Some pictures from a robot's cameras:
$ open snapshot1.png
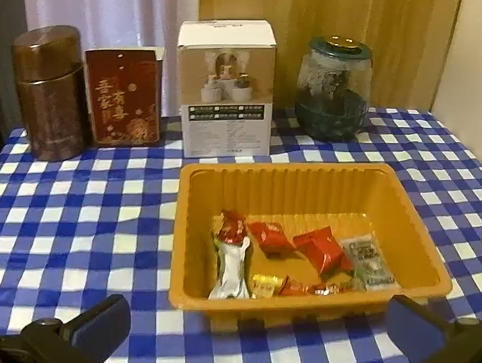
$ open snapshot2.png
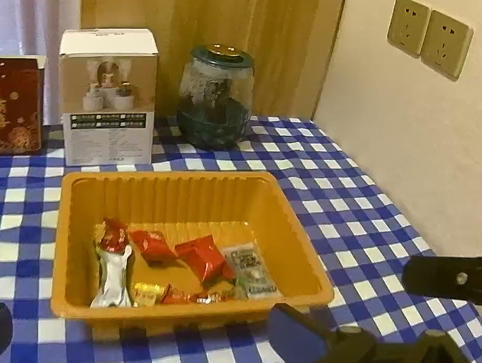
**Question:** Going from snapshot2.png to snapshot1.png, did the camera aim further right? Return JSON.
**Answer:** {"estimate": "no"}

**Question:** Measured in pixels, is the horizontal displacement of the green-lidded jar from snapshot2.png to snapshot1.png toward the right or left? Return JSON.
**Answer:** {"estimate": "right"}

